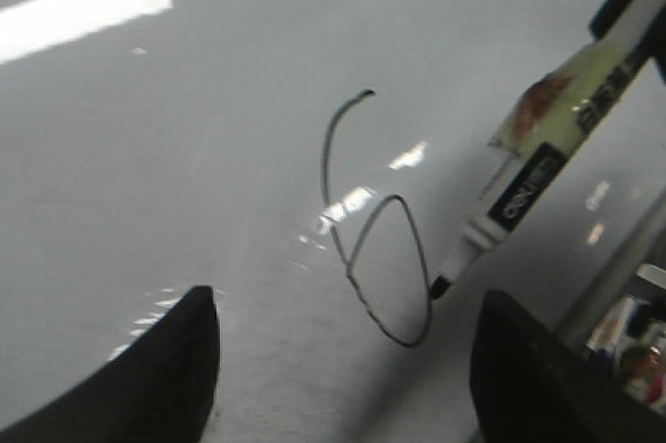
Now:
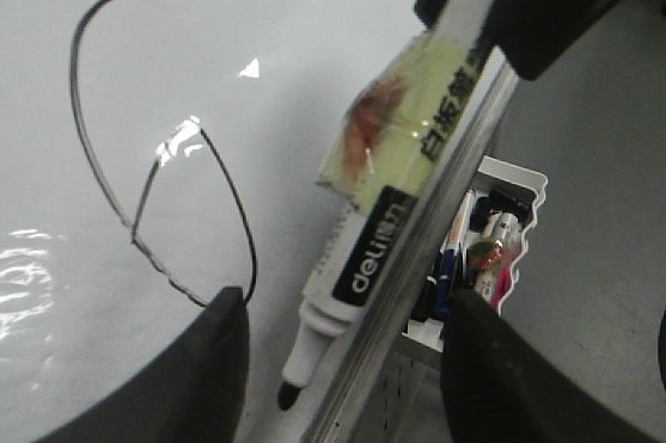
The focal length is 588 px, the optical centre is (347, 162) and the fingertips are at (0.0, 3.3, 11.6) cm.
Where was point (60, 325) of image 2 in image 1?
[296, 325]
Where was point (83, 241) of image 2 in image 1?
[316, 269]
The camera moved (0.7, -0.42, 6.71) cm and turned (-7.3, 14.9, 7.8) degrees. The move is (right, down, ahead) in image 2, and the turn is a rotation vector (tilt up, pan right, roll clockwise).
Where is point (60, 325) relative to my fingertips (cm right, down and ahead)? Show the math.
Same point in image 1: (296, 325)
Lens distortion: small
With the camera's turn undone = (296, 325) rotated by (7.3, -14.9, -7.8) degrees = (158, 269)
Shift in x = 158 - 60 = 98 px
Pixels from centre = 158 - 347 = -189 px
Depth = (focal length × move right - pixels from centre × move ahead) / shift = (588 × 0.7 - (-189) × 6.71) / 98 = (411.6 - (-1268.19)) / 98 = 1679.79 / 98 = 17.1 cm
Right of the camera = (x - centre x) × depth / focal length = (60 - 347) × 17.1 / 588 = -8.3 cm
Down from the camera = (y - centre y) × depth / focal length = (325 - 162) × 17.1 / 588 = 4.7 cm
From the fingertips = (right, down, depth) - fingertips = (-8.3, 4.7, 17.1) - (0.0, 3.3, 11.6) = (-8.3, 1.4, 5.5) cm
Between the fingers? no
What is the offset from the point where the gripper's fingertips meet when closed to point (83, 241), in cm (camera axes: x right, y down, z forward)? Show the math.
Same point in image 1: (316, 269)
Lens distortion: small
With the camera's turn undone = (316, 269) rotated by (7.3, -14.9, -7.8) degrees = (169, 210)
Shift in x = 169 - 83 = 86 px
Pixels from centre = 169 - 347 = -178 px
Depth = (focal length × move right - pixels from centre × move ahead) / shift = (588 × 0.7 - (-178) × 6.71) / 86 = (411.6 - (-1194.38)) / 86 = 1605.98 / 86 = 18.7 cm
Right of the camera = (x - centre x) × depth / focal length = (83 - 347) × 18.7 / 588 = -8.4 cm
Down from the camera = (y - centre y) × depth / focal length = (241 - 162) × 18.7 / 588 = 2.5 cm
From the fingertips = (right, down, depth) - fingertips = (-8.4, 2.5, 18.7) - (0.0, 3.3, 11.6) = (-8.4, -0.8, 7.1) cm
Between the fingers? no
